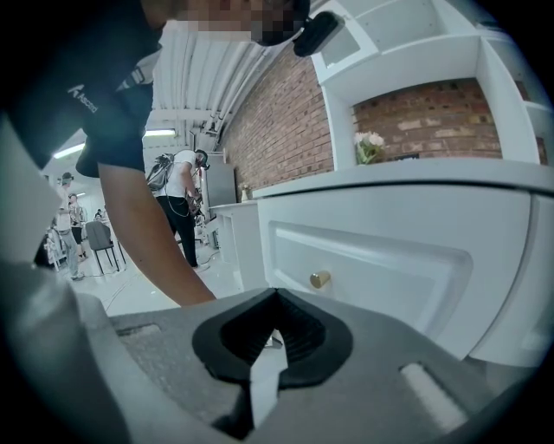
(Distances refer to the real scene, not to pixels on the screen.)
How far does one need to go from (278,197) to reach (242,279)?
3.013 ft

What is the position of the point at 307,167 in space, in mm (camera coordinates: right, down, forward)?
(251, -440, 1024)

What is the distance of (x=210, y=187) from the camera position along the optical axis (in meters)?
2.16

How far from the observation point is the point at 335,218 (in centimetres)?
14.0

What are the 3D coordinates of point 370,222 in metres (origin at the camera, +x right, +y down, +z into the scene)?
(0.086, 0.001, 0.107)

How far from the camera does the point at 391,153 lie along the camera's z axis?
0.51m

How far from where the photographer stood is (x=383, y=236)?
0.10 meters

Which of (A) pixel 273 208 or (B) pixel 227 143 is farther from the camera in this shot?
(B) pixel 227 143

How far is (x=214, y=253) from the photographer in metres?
2.08

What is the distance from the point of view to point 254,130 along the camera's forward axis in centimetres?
167.3

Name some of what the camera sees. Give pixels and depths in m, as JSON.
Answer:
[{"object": "brick wall", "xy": [286, 129], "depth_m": 1.145}, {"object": "small brass knob", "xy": [320, 280], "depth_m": 0.148}]

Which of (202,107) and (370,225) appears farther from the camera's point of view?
(202,107)

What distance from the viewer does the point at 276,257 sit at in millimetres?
273

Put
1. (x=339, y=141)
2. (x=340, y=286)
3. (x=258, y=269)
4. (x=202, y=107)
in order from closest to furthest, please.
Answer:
(x=340, y=286)
(x=339, y=141)
(x=258, y=269)
(x=202, y=107)

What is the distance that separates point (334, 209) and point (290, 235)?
0.10 m

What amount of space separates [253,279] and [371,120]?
4.418 ft

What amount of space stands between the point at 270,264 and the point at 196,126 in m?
4.27

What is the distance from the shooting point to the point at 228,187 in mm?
2356
